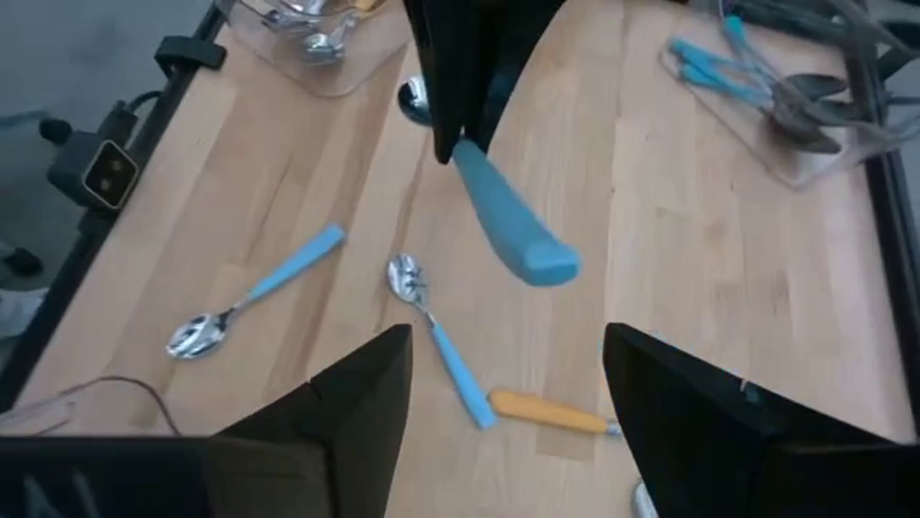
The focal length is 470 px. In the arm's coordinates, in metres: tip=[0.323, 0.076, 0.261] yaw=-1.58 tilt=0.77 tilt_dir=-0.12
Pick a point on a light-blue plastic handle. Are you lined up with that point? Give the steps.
Light-blue plastic handle: at (541, 259)
Going straight down, the gripper lands at: (437, 426)
Error right in the picture ≈ 0.007 m
Error up in the picture ≈ 0.016 m
Picture right, in the arm's axes = (cos(yaw), sin(yaw)) = (cos(-1.58), sin(-1.58)) = (-0.009, -1.000)
Picture up, in the arm's axes = (-sin(yaw), cos(yaw)) = (1.000, -0.009)
Move = error right × picture right + error up × picture up = 0.007 × (-0.009, -1.000) + 0.016 × (1.000, -0.009) = (0.016, -0.007) m
Target = tip + move = (0.323, 0.076) + (0.016, -0.007) = (0.339, 0.069) m
Length of the move = √(0.016² + (-0.007)²) = 0.017 m
Lined up (within 0.02 m)? 0.017 < 0.02, so yes
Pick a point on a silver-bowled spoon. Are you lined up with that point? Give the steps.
Silver-bowled spoon: at (196, 338)
Going straight down, the gripper lands at: (437, 426)
Error right in the picture ≈ -0.183 m
Error up in the picture ≈ 0.058 m
Picture right, in the arm's axes = (cos(yaw), sin(yaw)) = (cos(-1.58), sin(-1.58)) = (-0.009, -1.000)
Picture up, in the arm's axes = (-sin(yaw), cos(yaw)) = (1.000, -0.009)
Move = error right × picture right + error up × picture up = -0.183 × (-0.009, -1.000) + 0.058 × (1.000, -0.009) = (0.060, 0.182) m
Target = tip + move = (0.323, 0.076) + (0.060, 0.182) = (0.383, 0.258) m
Length of the move = √(0.060² + 0.182²) = 0.192 m
Lined up (within 0.02 m)? 0.192 ≥ 0.02, so no
